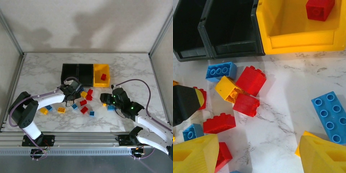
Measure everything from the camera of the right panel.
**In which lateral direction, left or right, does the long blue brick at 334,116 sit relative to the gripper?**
My answer: right.

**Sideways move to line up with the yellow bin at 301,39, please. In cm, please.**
Estimate: 6.2 cm right.

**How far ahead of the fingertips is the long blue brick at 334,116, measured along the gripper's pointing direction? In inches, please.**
Around 3.0 in to go.

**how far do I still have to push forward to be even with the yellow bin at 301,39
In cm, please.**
About 15.0 cm, forward only.

